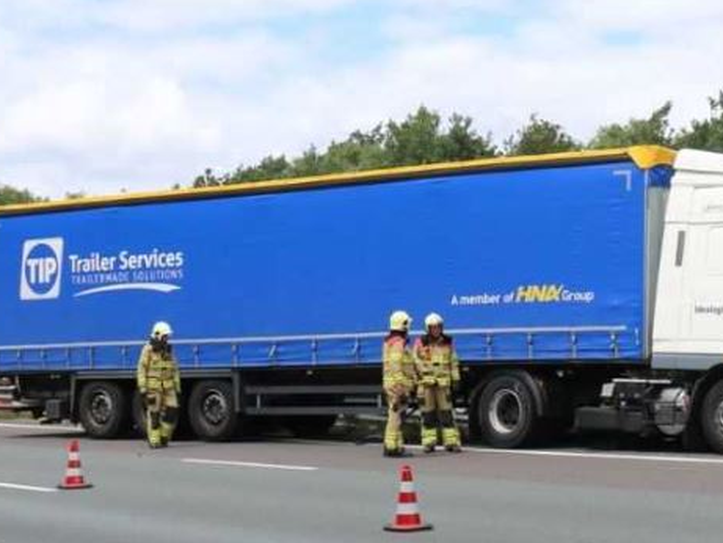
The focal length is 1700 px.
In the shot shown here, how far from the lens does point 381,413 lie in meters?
22.8

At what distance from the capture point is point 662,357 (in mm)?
19966

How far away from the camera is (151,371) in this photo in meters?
24.0

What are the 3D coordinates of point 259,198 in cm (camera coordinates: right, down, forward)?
(-146, -105, 2462)

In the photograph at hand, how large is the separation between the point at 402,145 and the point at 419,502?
64293mm

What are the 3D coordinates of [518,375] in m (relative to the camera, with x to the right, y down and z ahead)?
(1.96, 1.31, 21.14)

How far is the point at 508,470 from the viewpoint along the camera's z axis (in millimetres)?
17661

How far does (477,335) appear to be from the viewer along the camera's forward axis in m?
21.5

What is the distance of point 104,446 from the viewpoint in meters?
24.3

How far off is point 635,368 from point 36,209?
38.1 feet

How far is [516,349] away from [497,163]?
240 centimetres

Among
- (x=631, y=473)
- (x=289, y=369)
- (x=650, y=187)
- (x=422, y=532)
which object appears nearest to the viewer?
(x=422, y=532)

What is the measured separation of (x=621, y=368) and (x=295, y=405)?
5.36m

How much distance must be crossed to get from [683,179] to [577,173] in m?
1.31

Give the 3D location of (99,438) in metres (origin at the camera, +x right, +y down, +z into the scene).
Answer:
(-4.01, 2.57, 26.60)

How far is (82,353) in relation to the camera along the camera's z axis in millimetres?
26788

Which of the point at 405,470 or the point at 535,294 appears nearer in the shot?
the point at 405,470

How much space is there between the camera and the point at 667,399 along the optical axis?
65.3 ft

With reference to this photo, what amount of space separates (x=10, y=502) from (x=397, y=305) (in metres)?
8.00

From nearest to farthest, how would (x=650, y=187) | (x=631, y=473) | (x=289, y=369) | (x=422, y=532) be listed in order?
(x=422, y=532) → (x=631, y=473) → (x=650, y=187) → (x=289, y=369)

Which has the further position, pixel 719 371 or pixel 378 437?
pixel 378 437

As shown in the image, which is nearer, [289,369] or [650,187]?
[650,187]

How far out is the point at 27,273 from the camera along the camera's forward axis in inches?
1090
